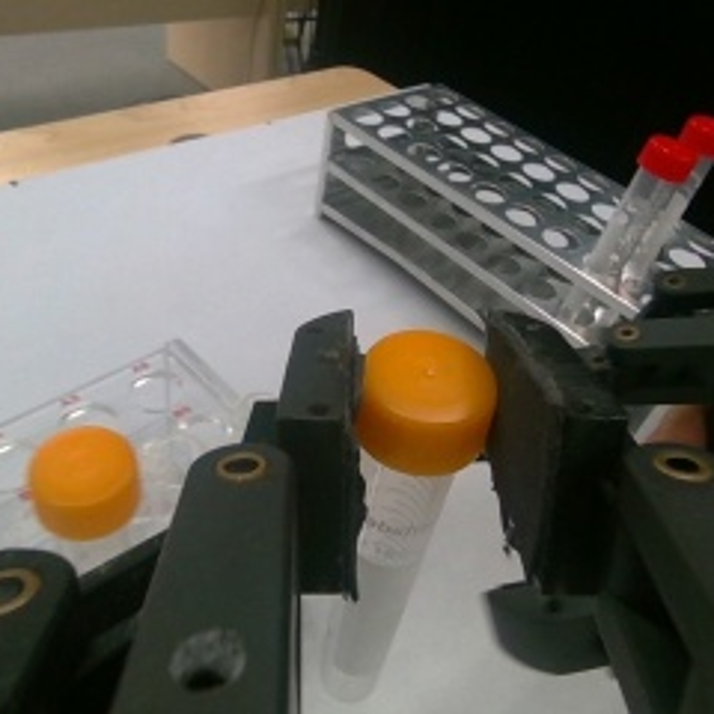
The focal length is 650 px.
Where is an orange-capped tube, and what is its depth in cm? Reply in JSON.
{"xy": [426, 406], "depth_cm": 9.8}
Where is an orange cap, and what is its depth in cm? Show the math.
Location: (84, 468)
Endpoints: (71, 428), (99, 538)
Span in the image = √((99 − 71)² + (538 − 428)²) = 114 px
True span ≈ 2.3 cm
Depth = focal length × true span / span in the image = 650 × 2.3 / 114 = 13.1 cm
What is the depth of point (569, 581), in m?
0.082
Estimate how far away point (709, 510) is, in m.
0.063
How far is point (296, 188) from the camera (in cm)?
44.5
